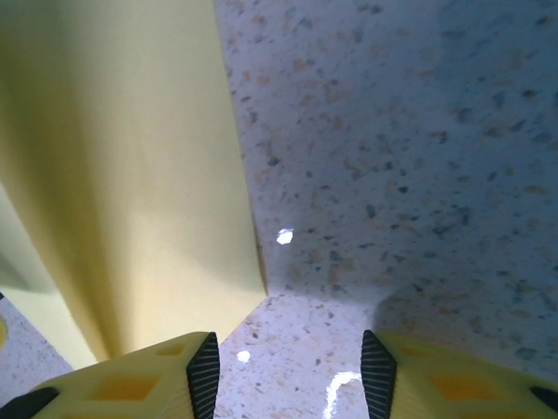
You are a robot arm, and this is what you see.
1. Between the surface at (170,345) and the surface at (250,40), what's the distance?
Roughly 7.0 cm
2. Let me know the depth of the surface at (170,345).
Roughly 8.1 cm
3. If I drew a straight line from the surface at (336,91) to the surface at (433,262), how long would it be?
Roughly 4.3 cm
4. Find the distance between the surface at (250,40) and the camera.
Roughly 8.2 cm
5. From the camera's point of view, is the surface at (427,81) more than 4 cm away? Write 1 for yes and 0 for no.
1
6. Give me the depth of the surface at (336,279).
Roughly 9.4 cm
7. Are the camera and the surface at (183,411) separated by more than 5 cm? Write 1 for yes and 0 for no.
1
